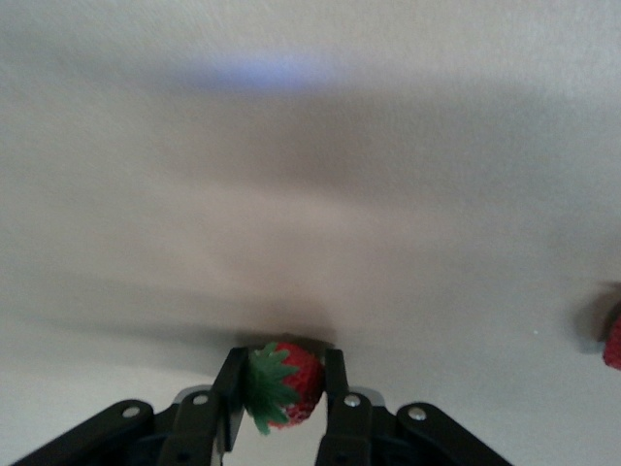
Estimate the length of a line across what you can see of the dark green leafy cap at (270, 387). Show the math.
True size ≈ 2.8 cm
Edges: (269, 344), (271, 421)
Size in pixels = √((271 - 269)² + (421 - 344)²) = 77 px
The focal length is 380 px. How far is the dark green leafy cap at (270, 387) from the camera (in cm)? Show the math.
Distance = focal length × true size / size in pixels = 380 × 2.8 / 77 = 13.8 cm
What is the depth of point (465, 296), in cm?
14.7
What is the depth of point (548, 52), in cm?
10.9
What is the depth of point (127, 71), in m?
0.109
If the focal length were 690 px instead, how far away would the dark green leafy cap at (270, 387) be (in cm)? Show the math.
Distance = focal length × true size / size in pixels = 690 × 2.8 / 77 = 25.1 cm
